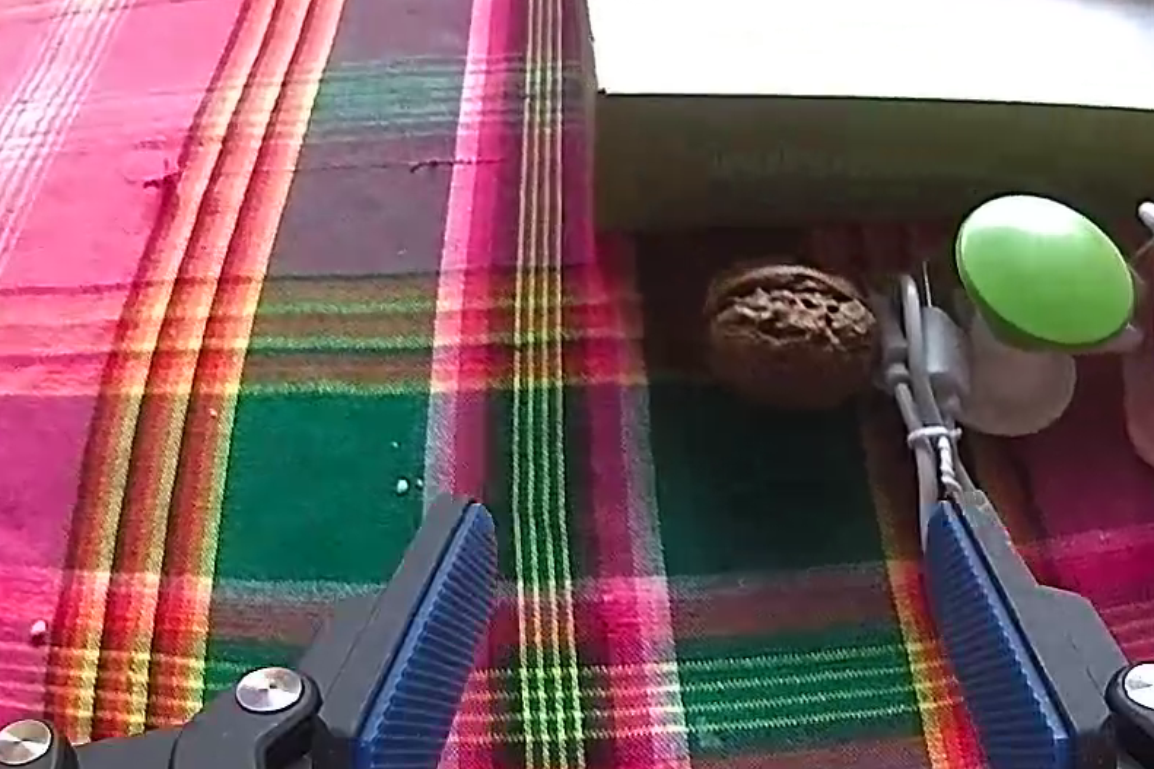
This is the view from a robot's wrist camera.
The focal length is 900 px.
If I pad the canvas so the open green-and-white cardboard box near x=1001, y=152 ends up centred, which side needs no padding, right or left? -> Left.
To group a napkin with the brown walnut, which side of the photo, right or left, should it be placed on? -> Right.
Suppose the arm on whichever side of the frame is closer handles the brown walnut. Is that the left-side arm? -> No.
